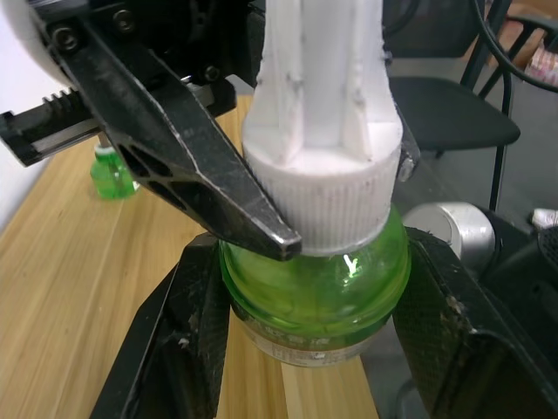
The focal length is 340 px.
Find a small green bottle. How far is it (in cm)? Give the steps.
Position in the image: (109, 174)
Edge pixels: (94, 152), (124, 198)
Size in pixels = √((124 - 94)² + (198 - 152)²) = 55 px
Physical size ≈ 5.2 cm
Distance = focal length × physical size / size in pixels = 340 × 5.2 / 55 = 32.1 cm
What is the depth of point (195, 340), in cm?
5.9
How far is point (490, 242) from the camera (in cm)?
30.2
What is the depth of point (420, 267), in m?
0.070
